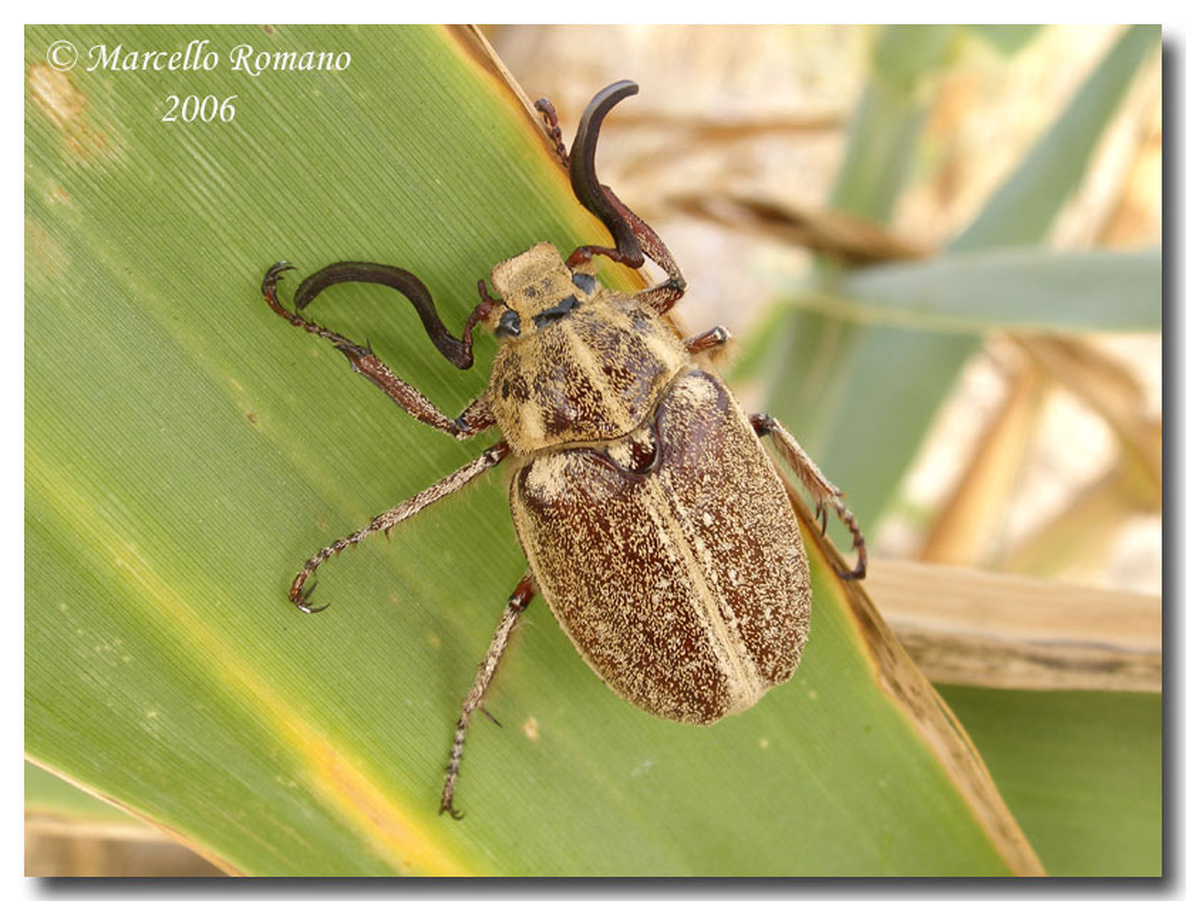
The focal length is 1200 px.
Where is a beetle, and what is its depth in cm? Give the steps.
Location: (610, 468)
Edges: (536, 104), (752, 701)
Span in the image = √((752 - 536)² + (701 - 104)²) = 635 px
True span ≈ 4.4 cm
Distance = focal length × true span / span in the image = 1200 × 4.4 / 635 = 8.3 cm
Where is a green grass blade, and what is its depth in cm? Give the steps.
Location: (310, 461)
Edges: (26, 34), (701, 873)
Span in the image = √((701 - 26)² + (873 - 34)²) = 1077 px
True span ≈ 7.1 cm
Distance = focal length × true span / span in the image = 1200 × 7.1 / 1077 = 7.9 cm
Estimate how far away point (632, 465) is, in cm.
8.3
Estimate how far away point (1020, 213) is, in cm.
11.2
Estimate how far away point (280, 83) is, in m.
0.073
